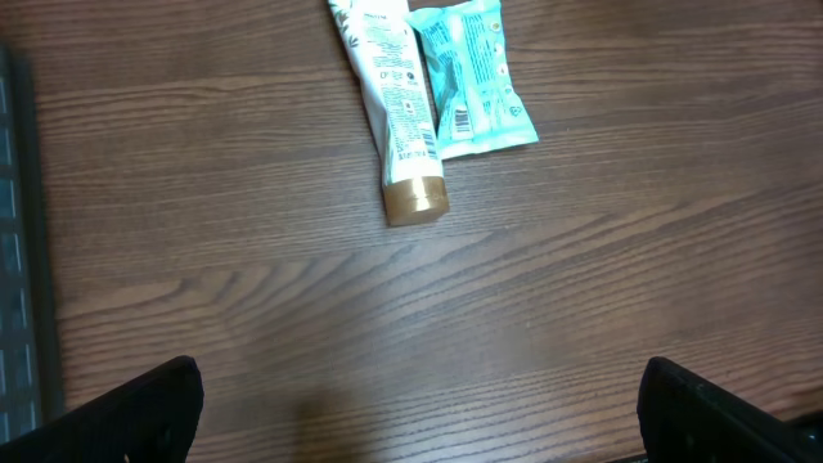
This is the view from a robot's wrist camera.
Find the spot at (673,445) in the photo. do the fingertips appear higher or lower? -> higher
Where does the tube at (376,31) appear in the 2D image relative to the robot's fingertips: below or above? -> above
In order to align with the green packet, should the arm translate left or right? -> right
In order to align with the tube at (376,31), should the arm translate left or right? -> left
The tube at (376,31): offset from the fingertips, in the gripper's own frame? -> left 2.9 centimeters, up 7.0 centimeters, forward 29.5 centimeters
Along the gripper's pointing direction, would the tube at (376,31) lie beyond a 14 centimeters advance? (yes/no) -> yes
